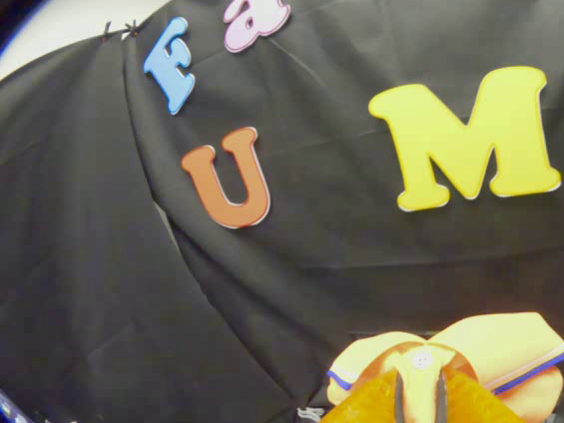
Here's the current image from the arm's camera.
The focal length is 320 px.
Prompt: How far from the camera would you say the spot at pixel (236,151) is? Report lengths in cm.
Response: Estimated at 85.0 centimeters.

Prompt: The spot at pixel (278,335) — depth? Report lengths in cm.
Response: It's about 114.6 centimeters away.

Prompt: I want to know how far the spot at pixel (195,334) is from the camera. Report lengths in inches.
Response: Around 41.5 inches.

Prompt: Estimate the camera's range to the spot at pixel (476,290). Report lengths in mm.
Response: Close to 684 millimeters.

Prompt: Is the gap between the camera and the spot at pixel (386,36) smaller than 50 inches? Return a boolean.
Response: True

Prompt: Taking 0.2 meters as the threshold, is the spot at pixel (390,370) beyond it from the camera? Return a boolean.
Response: False

